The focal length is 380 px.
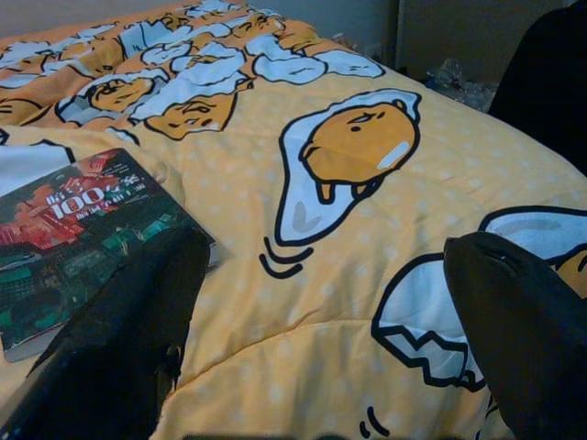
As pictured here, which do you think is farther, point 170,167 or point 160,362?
point 170,167

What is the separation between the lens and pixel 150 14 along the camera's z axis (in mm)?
878

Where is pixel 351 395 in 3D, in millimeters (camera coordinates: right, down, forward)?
(38, 121, 256)

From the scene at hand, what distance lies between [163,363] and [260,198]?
0.269m

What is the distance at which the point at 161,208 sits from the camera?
0.317 metres

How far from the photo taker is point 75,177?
0.363 m

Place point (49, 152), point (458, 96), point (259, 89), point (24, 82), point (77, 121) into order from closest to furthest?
1. point (49, 152)
2. point (259, 89)
3. point (77, 121)
4. point (24, 82)
5. point (458, 96)

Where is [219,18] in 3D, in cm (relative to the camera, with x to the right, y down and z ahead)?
(-17.3, -45.6, 84.5)

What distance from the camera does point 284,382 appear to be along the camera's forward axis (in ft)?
0.803

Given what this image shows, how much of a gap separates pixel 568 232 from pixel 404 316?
16.5cm

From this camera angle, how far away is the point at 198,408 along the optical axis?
9.34 inches

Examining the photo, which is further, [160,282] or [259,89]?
[259,89]

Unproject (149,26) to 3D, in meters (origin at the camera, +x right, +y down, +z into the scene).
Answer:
(-0.321, -0.424, 0.813)

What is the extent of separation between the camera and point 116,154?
0.390m

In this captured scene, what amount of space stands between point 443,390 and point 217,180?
0.863 feet

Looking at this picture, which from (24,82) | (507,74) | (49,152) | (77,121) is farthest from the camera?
(507,74)

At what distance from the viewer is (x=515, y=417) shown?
0.236 ft

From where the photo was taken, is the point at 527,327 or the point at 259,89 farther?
the point at 259,89

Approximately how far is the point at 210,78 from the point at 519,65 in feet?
2.073

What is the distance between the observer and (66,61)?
0.714 metres

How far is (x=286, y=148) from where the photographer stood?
1.271 feet

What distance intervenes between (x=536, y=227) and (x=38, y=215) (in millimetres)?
422

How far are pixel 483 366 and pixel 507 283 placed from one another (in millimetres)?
23
